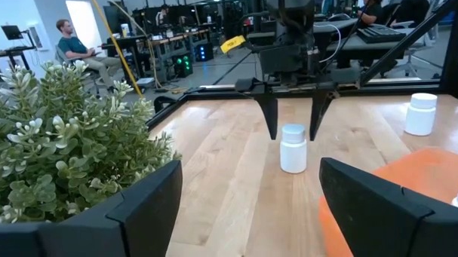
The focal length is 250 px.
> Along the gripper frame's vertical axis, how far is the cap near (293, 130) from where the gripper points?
Down 79 millimeters
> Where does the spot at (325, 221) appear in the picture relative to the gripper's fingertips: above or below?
Below
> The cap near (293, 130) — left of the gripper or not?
No
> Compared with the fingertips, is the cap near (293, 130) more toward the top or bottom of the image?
Top
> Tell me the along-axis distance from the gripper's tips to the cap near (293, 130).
246 millimeters
